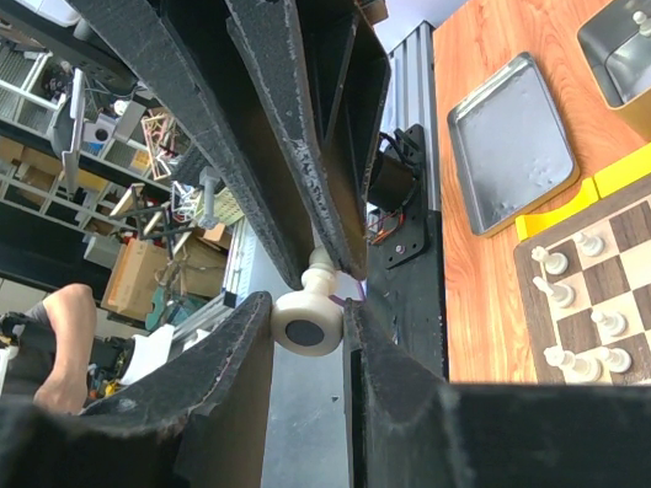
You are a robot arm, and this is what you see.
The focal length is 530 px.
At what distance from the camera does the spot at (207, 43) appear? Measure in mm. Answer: 138mm
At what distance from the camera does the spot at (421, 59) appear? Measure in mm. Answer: 773mm
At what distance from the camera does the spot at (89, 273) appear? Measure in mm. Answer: 4385mm
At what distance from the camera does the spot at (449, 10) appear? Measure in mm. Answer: 780mm
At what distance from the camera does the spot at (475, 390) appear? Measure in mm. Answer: 34mm
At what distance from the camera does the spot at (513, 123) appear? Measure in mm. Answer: 554mm
